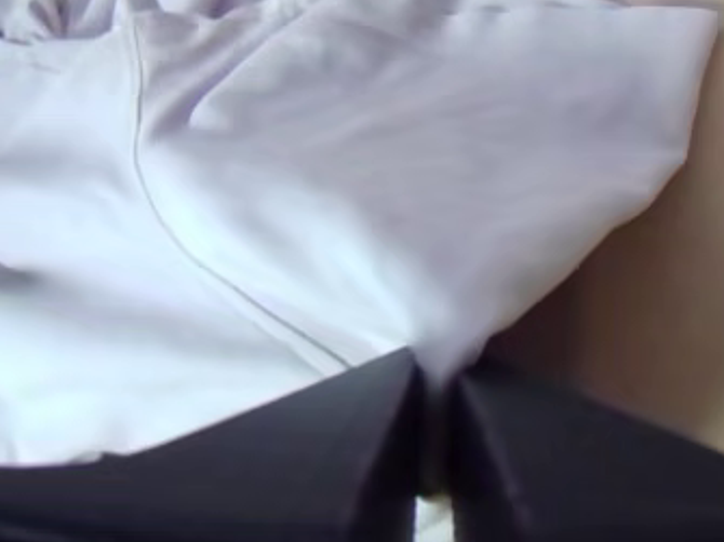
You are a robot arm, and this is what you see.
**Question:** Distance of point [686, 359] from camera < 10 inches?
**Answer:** Yes.

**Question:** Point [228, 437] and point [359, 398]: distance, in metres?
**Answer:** 0.019

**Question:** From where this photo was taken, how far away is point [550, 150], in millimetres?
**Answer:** 191

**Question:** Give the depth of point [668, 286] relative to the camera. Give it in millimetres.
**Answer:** 189

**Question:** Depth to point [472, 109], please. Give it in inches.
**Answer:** 8.1

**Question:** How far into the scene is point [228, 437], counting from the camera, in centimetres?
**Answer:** 6.6

